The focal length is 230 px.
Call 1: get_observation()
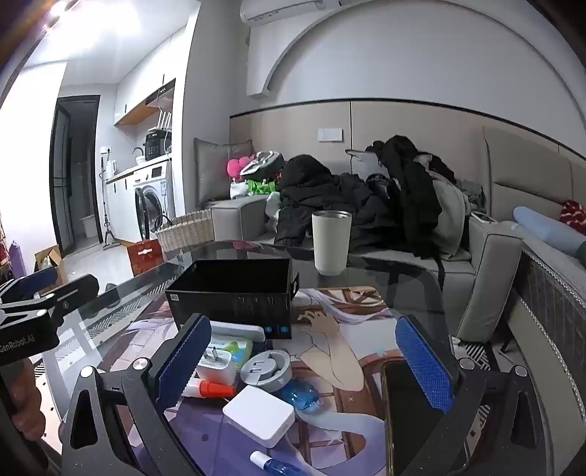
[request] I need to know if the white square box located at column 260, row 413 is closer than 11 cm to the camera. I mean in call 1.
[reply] no
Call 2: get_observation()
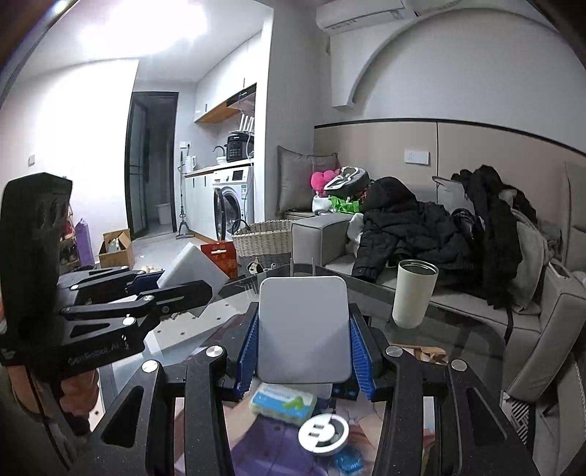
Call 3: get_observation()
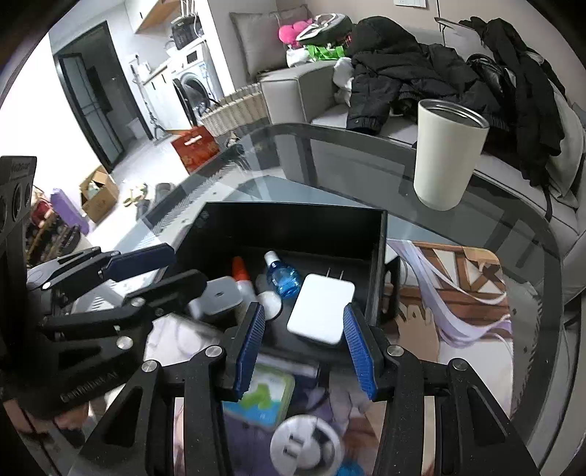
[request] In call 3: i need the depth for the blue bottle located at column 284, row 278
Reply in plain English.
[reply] Seen from the camera, the blue bottle located at column 284, row 278 lies at a depth of 21.5 cm.
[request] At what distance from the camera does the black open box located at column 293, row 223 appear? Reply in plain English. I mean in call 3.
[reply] The camera sees the black open box located at column 293, row 223 at a depth of 20.4 cm.
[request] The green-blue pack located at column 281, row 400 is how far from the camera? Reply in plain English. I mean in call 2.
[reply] From where the picture was taken, the green-blue pack located at column 281, row 400 is about 24.3 cm away.
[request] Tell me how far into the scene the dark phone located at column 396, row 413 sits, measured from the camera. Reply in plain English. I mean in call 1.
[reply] The z-distance from the camera to the dark phone located at column 396, row 413 is 16.4 cm.
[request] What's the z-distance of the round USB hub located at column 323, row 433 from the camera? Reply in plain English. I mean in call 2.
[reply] In camera coordinates, the round USB hub located at column 323, row 433 has a depth of 18.9 cm.
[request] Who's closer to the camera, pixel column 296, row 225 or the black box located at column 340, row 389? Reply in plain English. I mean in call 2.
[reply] Depth-wise, of pixel column 296, row 225 and the black box located at column 340, row 389, the nearer is the black box located at column 340, row 389.
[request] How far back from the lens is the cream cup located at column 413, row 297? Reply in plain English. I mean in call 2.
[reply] The estimated depth of the cream cup located at column 413, row 297 from the camera is 38.7 cm.
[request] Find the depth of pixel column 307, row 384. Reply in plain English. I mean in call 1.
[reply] The camera sees pixel column 307, row 384 at a depth of 20.5 cm.
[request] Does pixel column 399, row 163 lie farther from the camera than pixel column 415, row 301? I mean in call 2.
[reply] yes
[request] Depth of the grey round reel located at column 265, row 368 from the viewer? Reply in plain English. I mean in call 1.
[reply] The estimated depth of the grey round reel located at column 265, row 368 from the camera is 21.2 cm.
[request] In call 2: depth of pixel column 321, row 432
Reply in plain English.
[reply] Measured from the camera, pixel column 321, row 432 is 19.2 cm away.
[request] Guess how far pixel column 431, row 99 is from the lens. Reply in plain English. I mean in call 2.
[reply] Relative to the camera, pixel column 431, row 99 sits at a depth of 105.3 cm.
